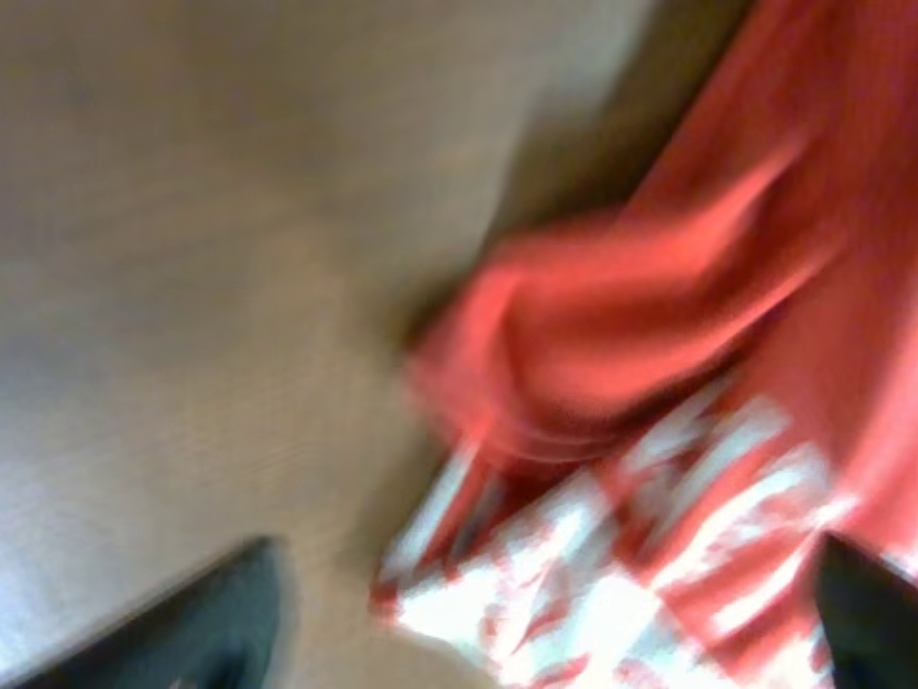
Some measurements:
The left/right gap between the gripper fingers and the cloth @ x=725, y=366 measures 4cm to the right.
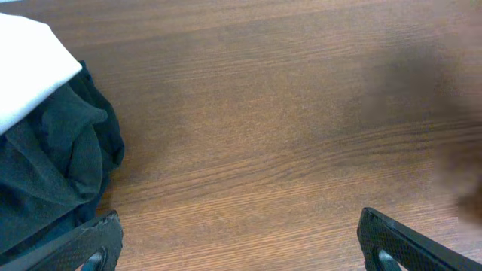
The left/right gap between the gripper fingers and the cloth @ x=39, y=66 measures 16cm to the left.
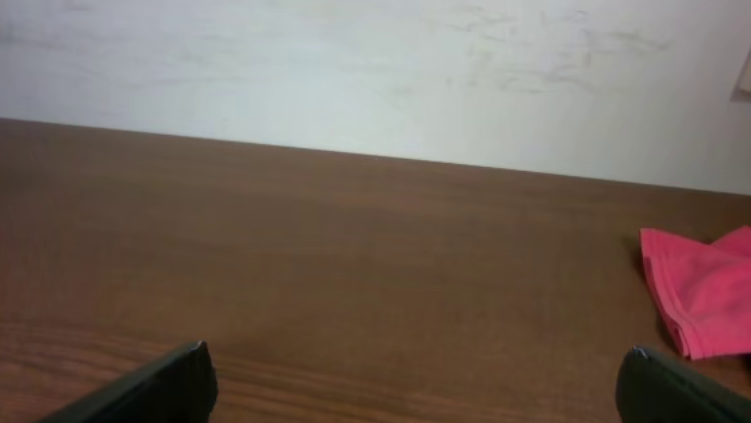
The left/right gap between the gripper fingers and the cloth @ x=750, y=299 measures 25cm to the right.
